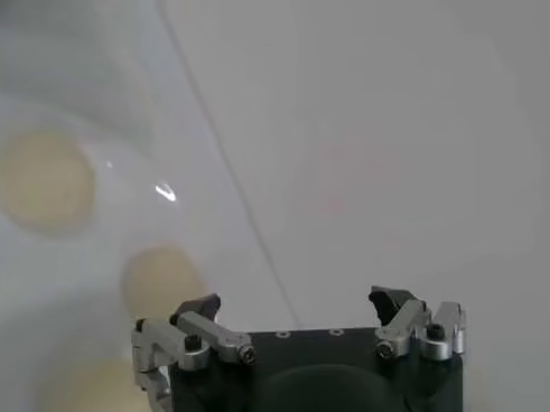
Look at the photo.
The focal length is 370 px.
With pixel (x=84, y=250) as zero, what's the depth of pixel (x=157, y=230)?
0.088 metres

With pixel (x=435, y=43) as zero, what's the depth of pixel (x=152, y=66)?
0.109 metres

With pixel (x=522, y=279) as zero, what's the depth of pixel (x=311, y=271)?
0.128 metres

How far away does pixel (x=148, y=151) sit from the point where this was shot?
0.465 metres

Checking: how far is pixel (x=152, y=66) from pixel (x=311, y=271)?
0.390 metres

